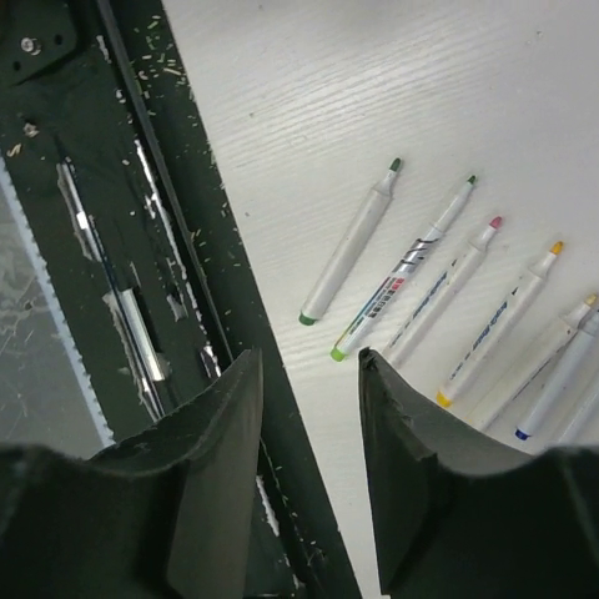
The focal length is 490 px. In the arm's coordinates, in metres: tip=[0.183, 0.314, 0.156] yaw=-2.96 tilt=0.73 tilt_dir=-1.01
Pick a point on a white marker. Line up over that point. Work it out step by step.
White marker: at (451, 281)
Going straight down, the gripper lands at: (387, 279)
Gap right in the image ≈ 0.036 m
Gap up in the image ≈ 0.002 m
Image right, in the arm's axes = (cos(yaw), sin(yaw)) = (cos(-2.96), sin(-2.96)) = (-0.984, -0.181)
Image up, in the arm's axes = (-sin(yaw), cos(yaw)) = (0.181, -0.984)
Move = gap right × image right + gap up × image up = 0.036 × (-0.984, -0.181) + 0.002 × (0.181, -0.984) = (-0.035, -0.008) m
New position = tip + move = (0.183, 0.314) + (-0.035, -0.008) = (0.148, 0.306) m
Distance to move = √((-0.035)² + (-0.008)²) = 0.036 m
Lined up already (within 0.02 m)? 0.036 ≥ 0.02, so no
